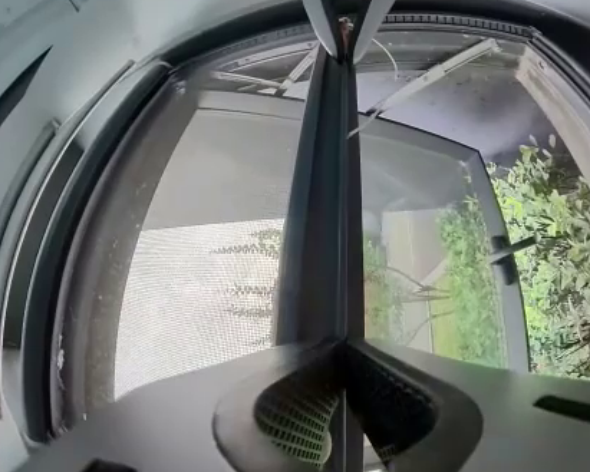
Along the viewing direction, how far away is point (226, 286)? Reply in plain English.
Roughly 32.8 cm from the viewpoint.
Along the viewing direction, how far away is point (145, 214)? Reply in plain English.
Roughly 36.1 cm from the viewpoint.
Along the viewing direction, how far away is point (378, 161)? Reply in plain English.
Roughly 44.4 cm from the viewpoint.
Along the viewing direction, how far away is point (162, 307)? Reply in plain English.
Roughly 30.9 cm from the viewpoint.
